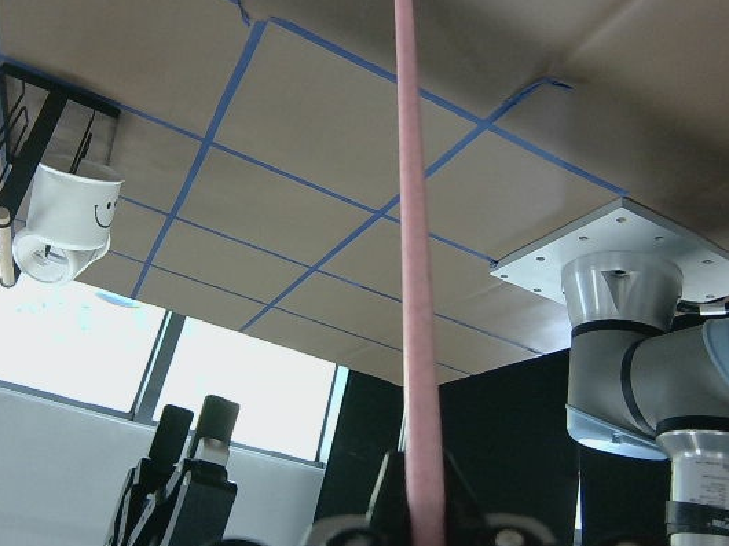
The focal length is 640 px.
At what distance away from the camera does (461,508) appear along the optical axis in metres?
0.133

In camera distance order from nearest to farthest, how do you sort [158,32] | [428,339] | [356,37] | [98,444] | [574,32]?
1. [428,339]
2. [574,32]
3. [356,37]
4. [158,32]
5. [98,444]

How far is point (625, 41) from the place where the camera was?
0.513 m

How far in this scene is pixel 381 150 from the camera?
0.717 meters

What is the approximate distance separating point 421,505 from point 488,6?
46.6 cm

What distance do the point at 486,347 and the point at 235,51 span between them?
2.698ft

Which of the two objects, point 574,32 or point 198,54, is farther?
point 198,54

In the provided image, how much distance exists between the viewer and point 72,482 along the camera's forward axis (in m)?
2.427

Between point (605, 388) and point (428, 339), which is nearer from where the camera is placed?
point (428, 339)

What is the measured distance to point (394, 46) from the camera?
0.567 m

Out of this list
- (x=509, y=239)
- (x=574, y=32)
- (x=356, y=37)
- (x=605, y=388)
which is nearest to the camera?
(x=574, y=32)

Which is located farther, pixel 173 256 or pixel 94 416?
pixel 94 416

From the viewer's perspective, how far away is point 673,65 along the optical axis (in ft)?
1.725

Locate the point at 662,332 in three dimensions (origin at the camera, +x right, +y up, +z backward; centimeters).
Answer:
(36.6, -7.3, -77.8)

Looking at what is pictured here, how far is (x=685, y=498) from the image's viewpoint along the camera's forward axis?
603mm

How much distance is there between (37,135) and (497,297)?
27.20 inches

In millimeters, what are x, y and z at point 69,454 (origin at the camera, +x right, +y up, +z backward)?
(-1120, -689, -2450)

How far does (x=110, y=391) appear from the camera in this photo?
103.90 inches

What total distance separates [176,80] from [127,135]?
0.157 m

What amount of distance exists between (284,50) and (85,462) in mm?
2312

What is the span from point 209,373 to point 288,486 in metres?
0.604

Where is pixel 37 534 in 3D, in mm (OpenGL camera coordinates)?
(-1180, -945, -2335)

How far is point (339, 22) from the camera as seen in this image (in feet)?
1.816
